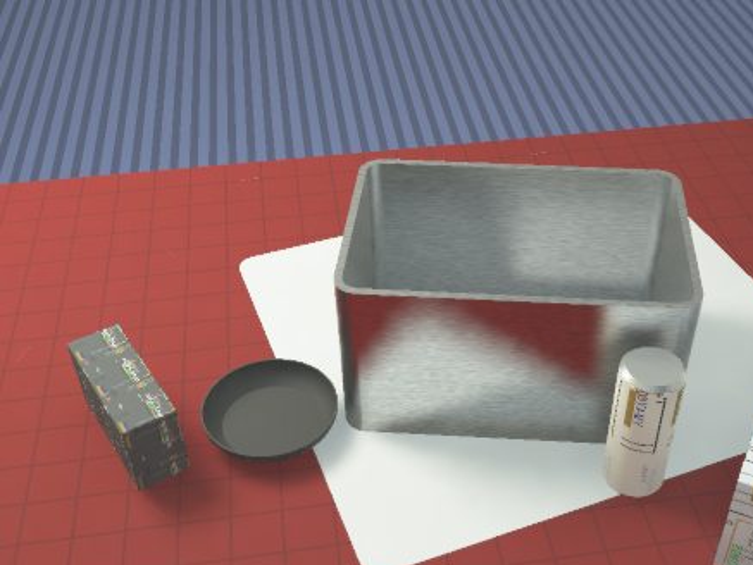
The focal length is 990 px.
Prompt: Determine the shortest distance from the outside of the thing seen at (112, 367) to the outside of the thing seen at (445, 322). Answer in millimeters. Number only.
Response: 146

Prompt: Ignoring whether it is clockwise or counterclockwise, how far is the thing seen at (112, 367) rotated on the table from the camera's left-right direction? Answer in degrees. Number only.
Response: 58

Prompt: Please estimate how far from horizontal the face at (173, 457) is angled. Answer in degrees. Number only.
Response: 90

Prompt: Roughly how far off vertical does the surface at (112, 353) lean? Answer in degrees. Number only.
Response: 90

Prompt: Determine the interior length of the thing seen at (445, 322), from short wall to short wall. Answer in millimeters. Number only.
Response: 288

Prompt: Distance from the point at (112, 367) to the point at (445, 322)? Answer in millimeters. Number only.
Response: 298

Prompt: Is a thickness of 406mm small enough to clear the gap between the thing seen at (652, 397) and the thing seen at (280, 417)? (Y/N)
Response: N.

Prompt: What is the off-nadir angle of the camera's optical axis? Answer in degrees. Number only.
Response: 51

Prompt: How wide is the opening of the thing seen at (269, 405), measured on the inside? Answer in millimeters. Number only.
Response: 120

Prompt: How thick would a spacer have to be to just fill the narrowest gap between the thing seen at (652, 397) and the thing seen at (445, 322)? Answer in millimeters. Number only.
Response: 10

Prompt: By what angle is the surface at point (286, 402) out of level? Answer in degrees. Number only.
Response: 0

